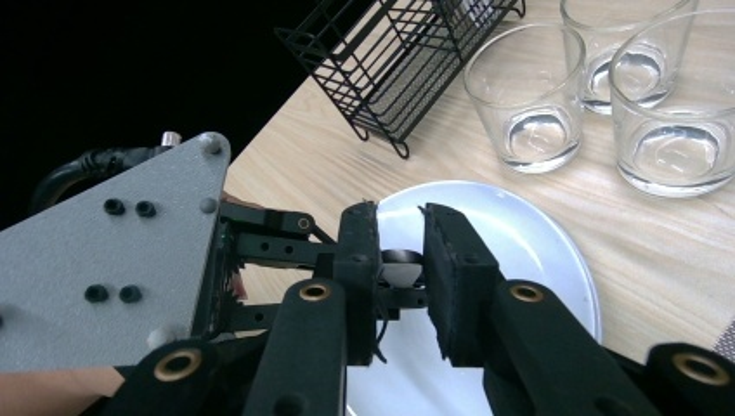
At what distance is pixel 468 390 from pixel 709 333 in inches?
5.17

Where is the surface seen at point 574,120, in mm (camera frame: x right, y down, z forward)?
(138, -58, 249)

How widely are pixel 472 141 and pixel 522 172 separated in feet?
0.19

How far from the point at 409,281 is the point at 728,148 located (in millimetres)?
176

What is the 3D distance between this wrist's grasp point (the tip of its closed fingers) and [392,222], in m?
0.20

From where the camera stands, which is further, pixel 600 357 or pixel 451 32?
pixel 451 32

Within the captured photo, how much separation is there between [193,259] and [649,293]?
0.24 metres

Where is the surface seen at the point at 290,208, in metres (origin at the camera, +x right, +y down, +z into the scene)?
(-0.083, 0.002, 0.409)

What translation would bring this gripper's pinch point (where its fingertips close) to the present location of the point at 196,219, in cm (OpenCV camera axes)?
(-5.4, -0.3, -1.3)

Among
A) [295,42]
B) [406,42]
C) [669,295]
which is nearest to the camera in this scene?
[669,295]

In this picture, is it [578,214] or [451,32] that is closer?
[578,214]

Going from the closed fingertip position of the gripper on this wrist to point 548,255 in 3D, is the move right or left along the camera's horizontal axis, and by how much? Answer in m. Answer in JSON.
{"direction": "right", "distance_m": 0.107}

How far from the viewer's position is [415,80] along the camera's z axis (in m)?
0.41

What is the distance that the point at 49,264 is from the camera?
0.286ft

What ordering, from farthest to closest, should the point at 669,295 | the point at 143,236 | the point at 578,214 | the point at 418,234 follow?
1. the point at 418,234
2. the point at 578,214
3. the point at 669,295
4. the point at 143,236

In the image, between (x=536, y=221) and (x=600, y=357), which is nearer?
(x=600, y=357)

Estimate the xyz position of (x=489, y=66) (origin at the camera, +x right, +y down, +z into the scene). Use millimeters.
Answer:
(90, -103, 274)

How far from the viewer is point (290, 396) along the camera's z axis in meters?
0.05

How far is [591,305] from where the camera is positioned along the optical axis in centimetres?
20.8

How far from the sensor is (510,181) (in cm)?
29.8

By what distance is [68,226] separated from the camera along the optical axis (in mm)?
90

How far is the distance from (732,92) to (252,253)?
0.31m

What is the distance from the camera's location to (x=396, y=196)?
0.32 metres

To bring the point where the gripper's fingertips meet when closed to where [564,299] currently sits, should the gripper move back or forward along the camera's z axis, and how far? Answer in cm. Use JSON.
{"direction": "forward", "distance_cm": 11.1}

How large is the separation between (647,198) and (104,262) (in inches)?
11.46

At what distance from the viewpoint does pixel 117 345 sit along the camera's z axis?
0.286 feet

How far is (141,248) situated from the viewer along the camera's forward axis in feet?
0.31
